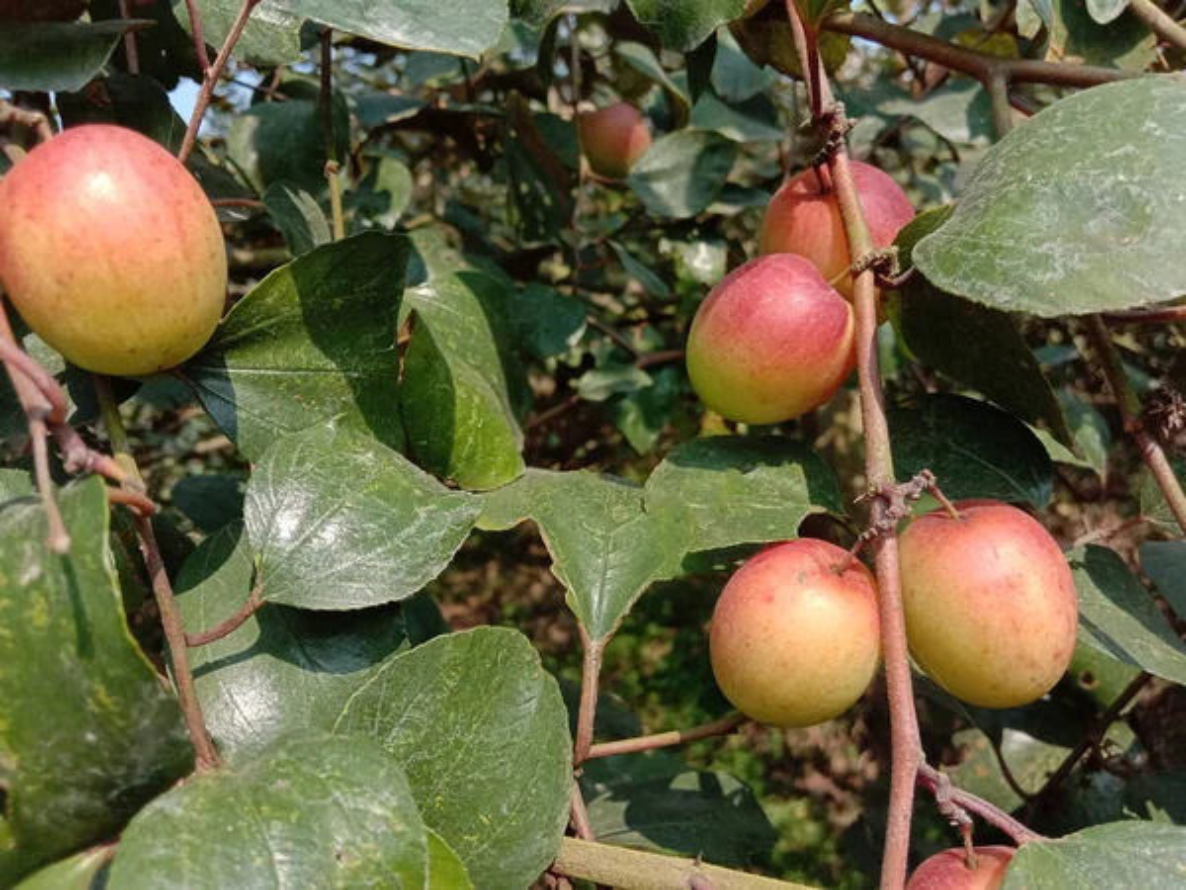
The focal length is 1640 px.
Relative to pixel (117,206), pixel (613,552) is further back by 8.6cm.
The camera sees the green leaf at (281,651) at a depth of 30.3cm.
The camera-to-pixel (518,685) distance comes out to 29.8cm.
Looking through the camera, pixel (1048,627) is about 30.1cm away.
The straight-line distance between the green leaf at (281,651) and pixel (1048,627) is 14.1cm.
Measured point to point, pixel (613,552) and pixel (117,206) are 13.4cm apart.
